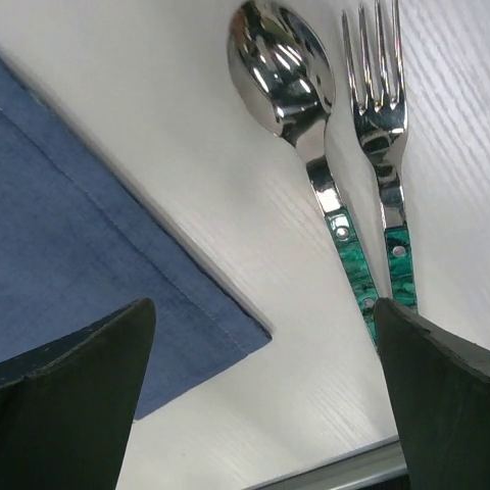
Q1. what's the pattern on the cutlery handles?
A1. They have a marbled green and black pattern.

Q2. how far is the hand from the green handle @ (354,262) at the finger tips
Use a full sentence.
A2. The gap between the jaw tips and the green handle @ (354,262) is about 7.8 centimeters.

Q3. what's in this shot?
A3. A metal spoon and fork with green handles lie on a pale surface next to a folded-edge blue cloth, with two dark gripper fingers at the bottom.

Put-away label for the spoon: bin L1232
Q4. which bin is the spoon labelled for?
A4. bin L1232

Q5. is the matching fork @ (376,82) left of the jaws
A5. no

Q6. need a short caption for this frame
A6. Spoon and fork beside a blue cloth

